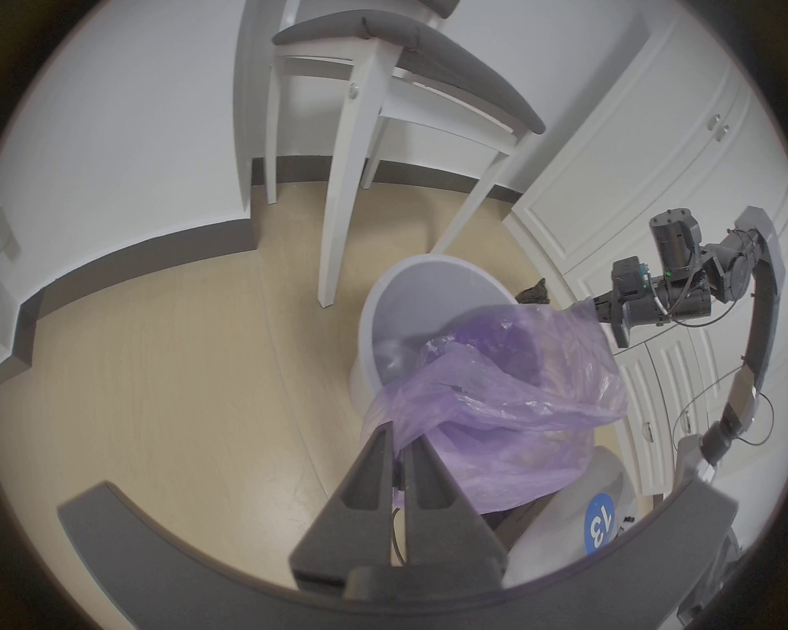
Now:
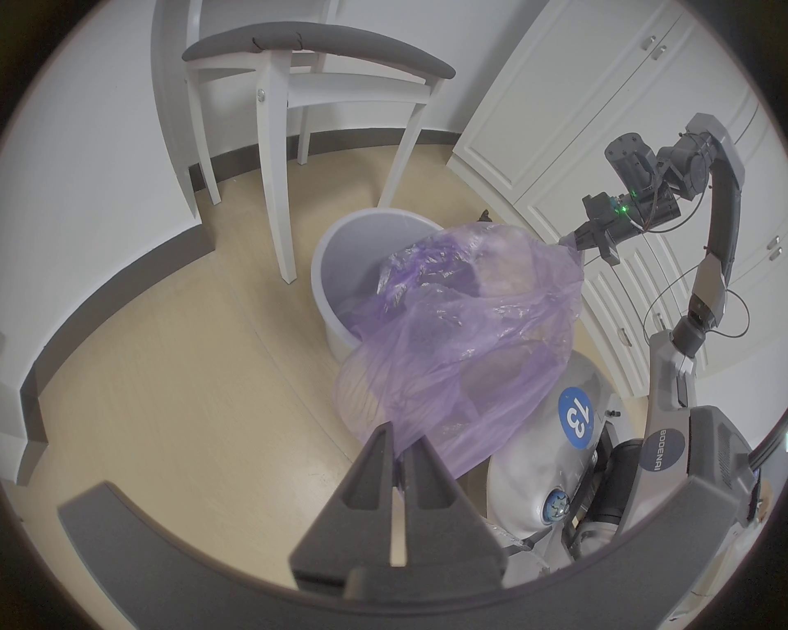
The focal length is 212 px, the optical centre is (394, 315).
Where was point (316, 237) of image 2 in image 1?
[363, 265]
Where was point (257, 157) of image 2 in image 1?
[327, 165]
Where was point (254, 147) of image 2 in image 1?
[323, 157]
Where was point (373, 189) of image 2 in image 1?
[429, 230]
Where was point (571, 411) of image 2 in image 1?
[596, 520]
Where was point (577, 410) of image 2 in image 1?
[601, 518]
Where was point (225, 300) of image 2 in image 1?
[252, 304]
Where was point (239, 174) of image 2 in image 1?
[301, 181]
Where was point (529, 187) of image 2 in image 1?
[583, 260]
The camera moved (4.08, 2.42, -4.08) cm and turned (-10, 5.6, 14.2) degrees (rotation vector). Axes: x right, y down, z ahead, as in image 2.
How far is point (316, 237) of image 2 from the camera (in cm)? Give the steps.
Same point in image 1: (363, 265)
Lens distortion: small
Corrected for the turn = (363, 265) rotated by (10, -5.6, -14.2) degrees = (322, 235)
Parallax in x = 322 - 316 = 6 px, too small to triangulate
Depth: about 52.0 cm
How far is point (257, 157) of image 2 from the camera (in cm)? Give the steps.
Same point in image 1: (327, 165)
Lens distortion: too large to triangulate
Depth: about 51.6 cm
